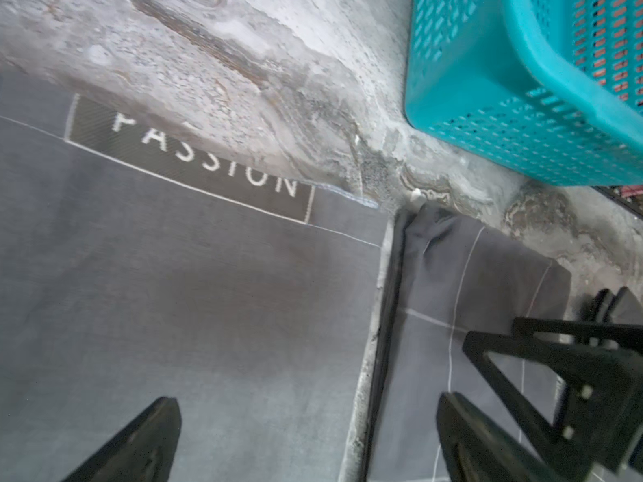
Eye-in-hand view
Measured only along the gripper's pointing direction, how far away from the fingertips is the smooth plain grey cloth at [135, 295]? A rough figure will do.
5 cm.
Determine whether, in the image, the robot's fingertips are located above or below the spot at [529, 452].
Above.
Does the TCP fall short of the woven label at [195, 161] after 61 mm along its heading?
Yep.
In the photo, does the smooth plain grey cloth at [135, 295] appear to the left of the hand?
Yep.
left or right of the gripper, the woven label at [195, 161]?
Left.
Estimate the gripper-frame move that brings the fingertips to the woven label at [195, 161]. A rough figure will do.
Left 6 cm, up 6 cm, forward 8 cm.
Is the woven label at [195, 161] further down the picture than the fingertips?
Nope.
